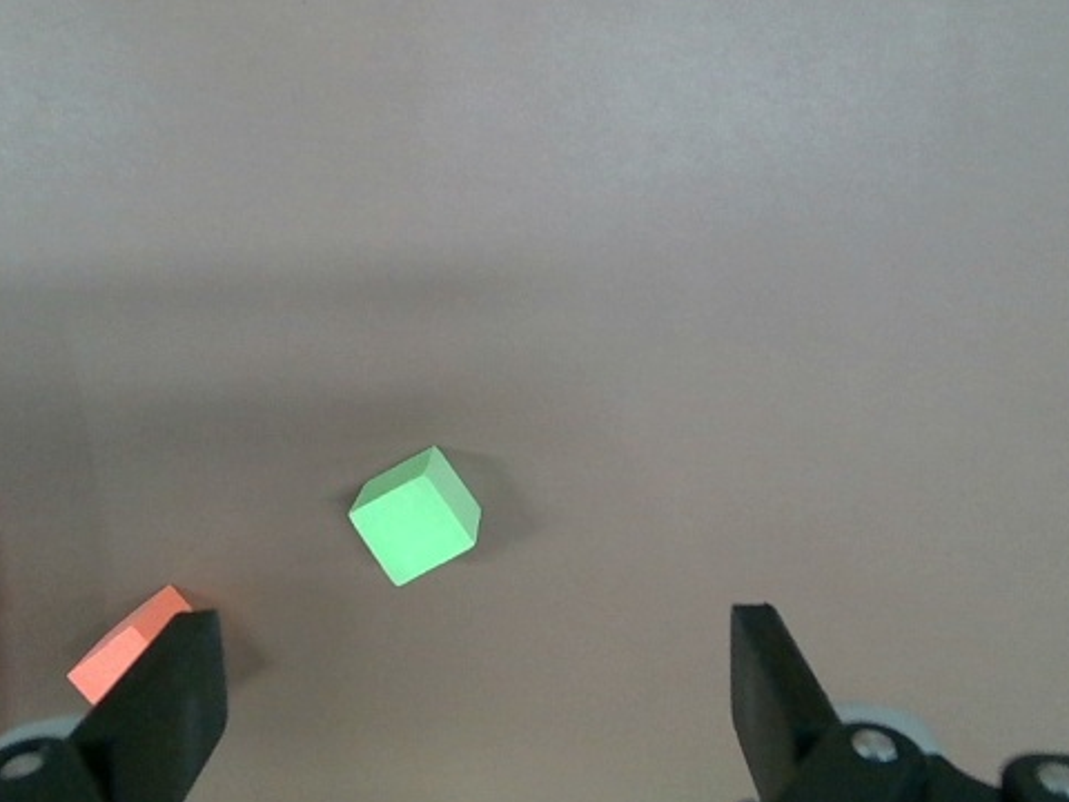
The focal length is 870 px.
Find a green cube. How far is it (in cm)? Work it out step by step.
Location: (415, 513)
Endpoints: (368, 545), (464, 487)
Span in pixels = √((464 - 368)² + (545 - 487)²) = 112 px
Real span ≈ 7.3 cm
Depth = focal length · real span / span in pixels = 870 · 7.3 / 112 = 56.7 cm
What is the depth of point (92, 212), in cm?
58.5
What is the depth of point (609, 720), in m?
0.642
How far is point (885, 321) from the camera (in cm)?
58.7
